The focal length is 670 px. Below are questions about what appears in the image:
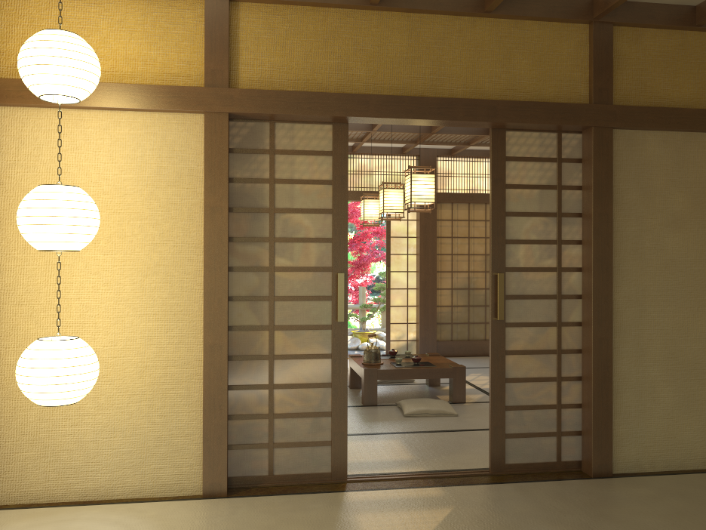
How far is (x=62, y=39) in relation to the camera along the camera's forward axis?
9.93 feet

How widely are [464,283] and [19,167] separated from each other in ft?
22.9

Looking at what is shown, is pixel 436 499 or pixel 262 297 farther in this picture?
pixel 262 297

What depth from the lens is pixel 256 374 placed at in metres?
4.10

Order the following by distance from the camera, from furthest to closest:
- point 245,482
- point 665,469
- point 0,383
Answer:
point 665,469
point 245,482
point 0,383

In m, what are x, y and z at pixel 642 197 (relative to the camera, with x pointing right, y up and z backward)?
(1.89, 0.44, -4.36)

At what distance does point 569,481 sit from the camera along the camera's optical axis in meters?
4.15

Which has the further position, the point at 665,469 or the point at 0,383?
the point at 665,469

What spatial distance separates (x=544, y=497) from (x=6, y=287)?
3.29 m

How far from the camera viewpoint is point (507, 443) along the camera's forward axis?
435cm

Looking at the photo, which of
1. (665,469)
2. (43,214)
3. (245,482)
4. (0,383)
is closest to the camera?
(43,214)

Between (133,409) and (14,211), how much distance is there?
130 centimetres

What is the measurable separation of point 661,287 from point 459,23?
7.05ft

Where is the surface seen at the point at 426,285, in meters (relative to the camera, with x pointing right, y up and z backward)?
(1.05, -0.28, -9.55)

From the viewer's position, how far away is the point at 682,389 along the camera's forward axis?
4405 mm

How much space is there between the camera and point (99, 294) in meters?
3.84

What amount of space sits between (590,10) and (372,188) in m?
5.46

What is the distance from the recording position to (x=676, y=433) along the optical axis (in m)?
4.40

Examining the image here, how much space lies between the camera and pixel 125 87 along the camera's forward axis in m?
3.78

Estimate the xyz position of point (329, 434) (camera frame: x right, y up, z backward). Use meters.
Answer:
(-0.14, -1.05, -4.18)

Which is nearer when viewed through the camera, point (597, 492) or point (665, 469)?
point (597, 492)

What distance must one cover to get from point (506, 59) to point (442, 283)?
225 inches

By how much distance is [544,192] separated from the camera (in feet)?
14.4
